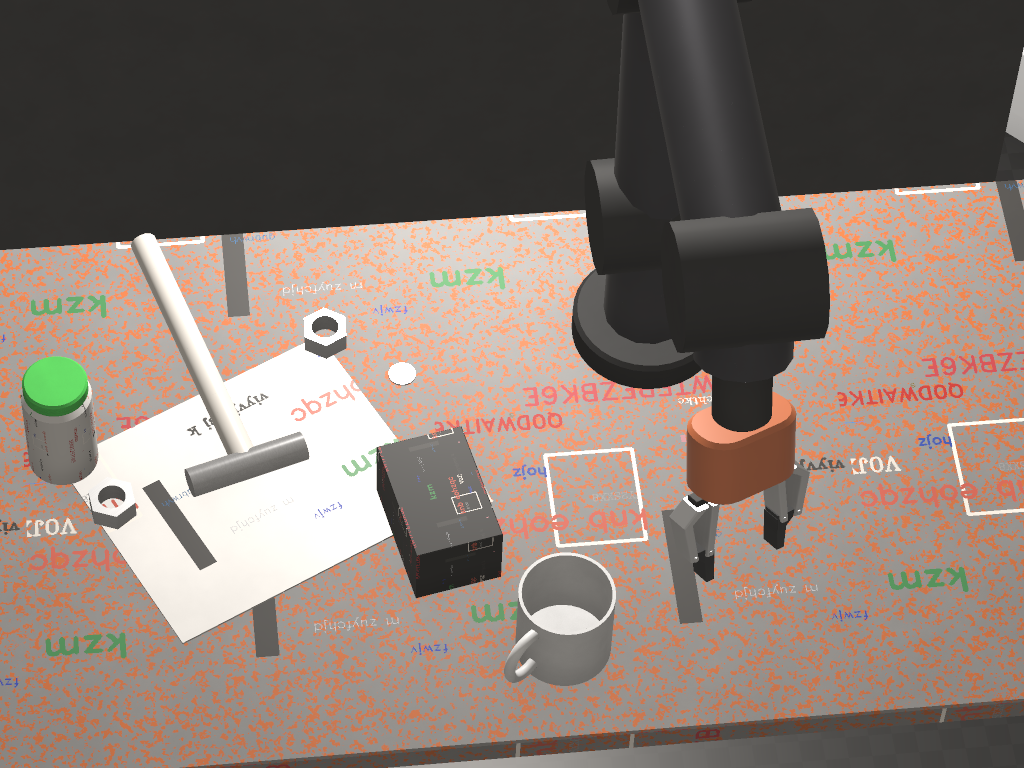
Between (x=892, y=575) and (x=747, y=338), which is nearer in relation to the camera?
(x=747, y=338)

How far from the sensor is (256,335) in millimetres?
3416

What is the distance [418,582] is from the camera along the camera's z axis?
3.227m

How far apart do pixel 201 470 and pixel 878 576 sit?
24.14 inches

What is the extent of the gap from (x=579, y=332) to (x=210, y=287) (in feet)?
1.158

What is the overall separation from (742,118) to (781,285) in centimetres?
16.0

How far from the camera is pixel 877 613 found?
325.5 centimetres

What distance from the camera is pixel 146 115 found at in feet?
12.490

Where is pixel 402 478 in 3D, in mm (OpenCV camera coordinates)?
(-97, 83, 3240)

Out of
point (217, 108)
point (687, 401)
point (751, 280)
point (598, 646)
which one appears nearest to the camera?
point (751, 280)

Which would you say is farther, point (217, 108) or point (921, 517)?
point (217, 108)

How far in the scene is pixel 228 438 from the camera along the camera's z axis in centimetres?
331.5

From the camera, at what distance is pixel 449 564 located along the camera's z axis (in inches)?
126.74

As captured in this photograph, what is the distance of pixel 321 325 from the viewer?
3.414 metres

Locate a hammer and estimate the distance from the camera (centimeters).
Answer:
(211,388), 334.4 centimeters

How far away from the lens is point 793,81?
387.9 cm

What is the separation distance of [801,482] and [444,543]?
1.154 ft

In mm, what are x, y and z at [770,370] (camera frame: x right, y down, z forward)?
(203, -11, 2883)
